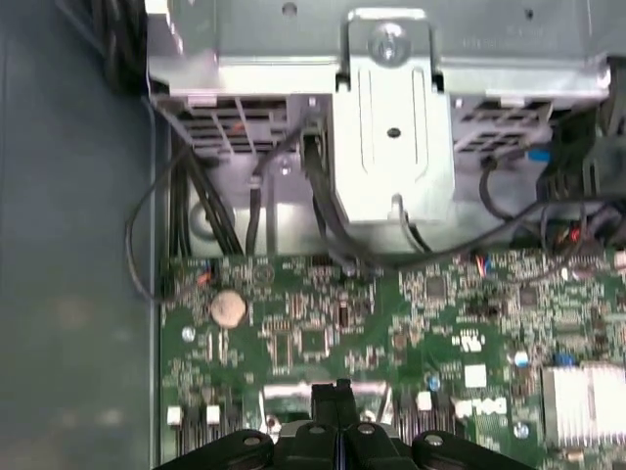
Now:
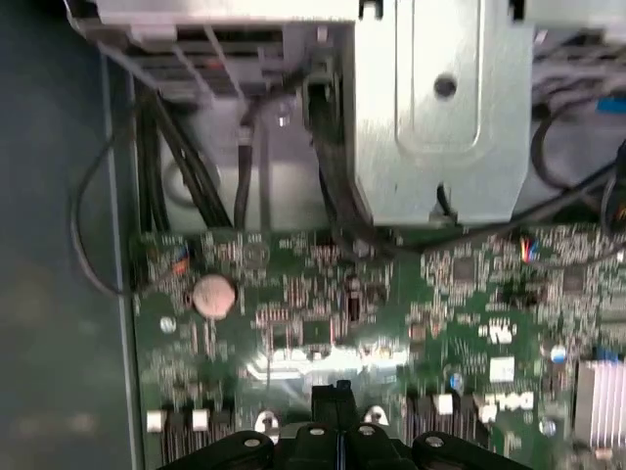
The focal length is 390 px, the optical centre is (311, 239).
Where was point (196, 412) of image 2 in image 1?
[210, 407]
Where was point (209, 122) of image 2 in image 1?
[228, 173]
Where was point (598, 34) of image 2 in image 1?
[497, 101]
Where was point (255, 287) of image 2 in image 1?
[262, 302]
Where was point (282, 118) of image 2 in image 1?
[285, 169]
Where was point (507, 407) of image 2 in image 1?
[483, 412]
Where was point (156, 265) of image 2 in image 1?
[182, 284]
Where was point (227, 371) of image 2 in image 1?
[236, 376]
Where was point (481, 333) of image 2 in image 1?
[454, 342]
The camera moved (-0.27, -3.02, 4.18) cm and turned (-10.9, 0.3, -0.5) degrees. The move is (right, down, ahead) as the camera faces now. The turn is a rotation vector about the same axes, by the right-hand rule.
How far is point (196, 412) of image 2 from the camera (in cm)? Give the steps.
In image 1: (210, 407)
Lens distortion: small
With the camera's turn undone = (210, 407) rotated by (10.9, -0.3, 0.5) degrees = (213, 324)
Parallax in y = 324 − 412 = -88 px
Pixels from centre = 324 − 239 = 85 px
Depth = (focal length × move down − pixels from centre × move ahead) / parallax = (390 × (-3.02) − 85 × 4.18) / (-88) = (-1177.8 − 355.3) / (-88) = -1533.1 / (-88) = 17.4 cm
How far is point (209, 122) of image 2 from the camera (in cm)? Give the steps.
In image 1: (228, 173)
Lens distortion: small
With the camera's turn undone = (228, 173) rotated by (10.9, -0.3, 0.5) degrees = (222, 92)
Parallax in y = 92 − 122 = -30 px
Pixels from centre = 92 − 239 = -147 px
Depth = (focal length × move down − pixels from centre × move ahead) / parallax = (390 × (-3.02) − (-147) × 4.18) / (-30) = (-1177.8 − (-614.46)) / (-30) = -563.34 / (-30) = 18.8 cm
